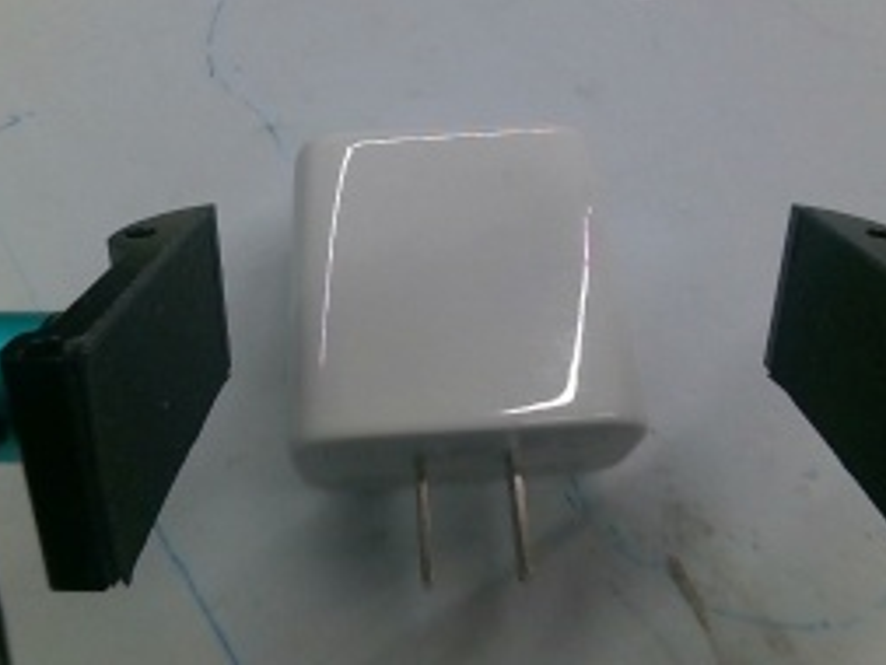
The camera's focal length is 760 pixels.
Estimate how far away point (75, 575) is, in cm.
7.0
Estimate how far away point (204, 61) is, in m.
0.162
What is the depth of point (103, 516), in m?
0.069
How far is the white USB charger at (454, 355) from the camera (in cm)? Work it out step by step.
True size: about 4.4 cm
Endpoints: (295, 361), (628, 349)
Size in the image = sqrt((628 - 295)^2 + (361 - 349)^2) = 333 px
Distance = focal length * true size / size in the image = 760 * 4.4 / 333 = 10.0 cm
